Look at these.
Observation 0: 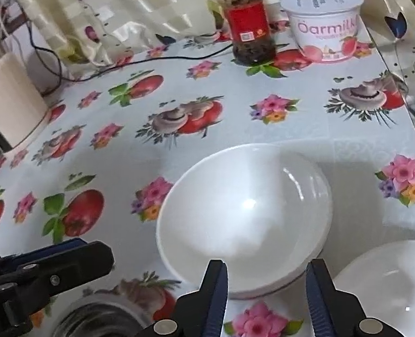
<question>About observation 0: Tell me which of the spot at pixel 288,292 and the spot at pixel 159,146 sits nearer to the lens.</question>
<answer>The spot at pixel 288,292</answer>
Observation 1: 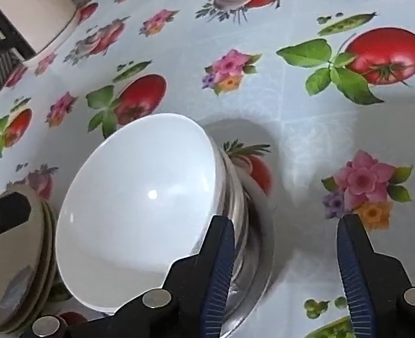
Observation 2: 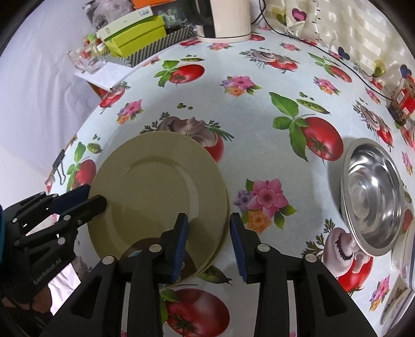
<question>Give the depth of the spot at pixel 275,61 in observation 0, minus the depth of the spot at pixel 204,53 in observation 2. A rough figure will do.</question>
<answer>156 millimetres</answer>
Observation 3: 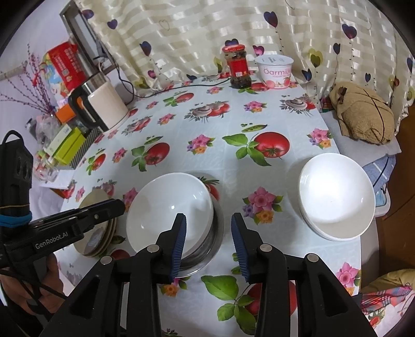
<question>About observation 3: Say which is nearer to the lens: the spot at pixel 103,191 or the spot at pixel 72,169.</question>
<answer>The spot at pixel 103,191</answer>
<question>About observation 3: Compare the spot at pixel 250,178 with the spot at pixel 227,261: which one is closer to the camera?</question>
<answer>The spot at pixel 227,261</answer>
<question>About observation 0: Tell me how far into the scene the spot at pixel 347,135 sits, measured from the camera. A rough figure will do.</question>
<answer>Approx. 285 millimetres</answer>
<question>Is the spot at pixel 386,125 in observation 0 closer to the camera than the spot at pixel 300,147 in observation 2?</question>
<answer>No</answer>
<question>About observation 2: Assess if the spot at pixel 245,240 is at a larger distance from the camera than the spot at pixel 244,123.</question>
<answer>No</answer>
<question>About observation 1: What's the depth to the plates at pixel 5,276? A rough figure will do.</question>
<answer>Approx. 325 millimetres</answer>
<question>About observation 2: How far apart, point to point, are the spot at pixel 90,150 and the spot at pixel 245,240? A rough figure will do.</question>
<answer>Approx. 273 millimetres</answer>
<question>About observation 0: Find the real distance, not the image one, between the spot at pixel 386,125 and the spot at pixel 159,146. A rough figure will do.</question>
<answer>Approx. 262 millimetres</answer>
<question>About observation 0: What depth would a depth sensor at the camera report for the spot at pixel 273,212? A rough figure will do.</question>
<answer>Approx. 208 millimetres</answer>
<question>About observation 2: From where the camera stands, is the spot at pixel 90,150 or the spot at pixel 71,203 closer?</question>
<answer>The spot at pixel 71,203</answer>
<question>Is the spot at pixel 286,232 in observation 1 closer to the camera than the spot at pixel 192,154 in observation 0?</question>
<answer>Yes</answer>
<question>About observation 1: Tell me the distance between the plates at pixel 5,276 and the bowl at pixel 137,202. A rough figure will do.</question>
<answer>Approx. 209 millimetres</answer>
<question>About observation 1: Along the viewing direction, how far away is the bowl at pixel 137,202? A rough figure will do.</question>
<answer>Approx. 223 millimetres</answer>
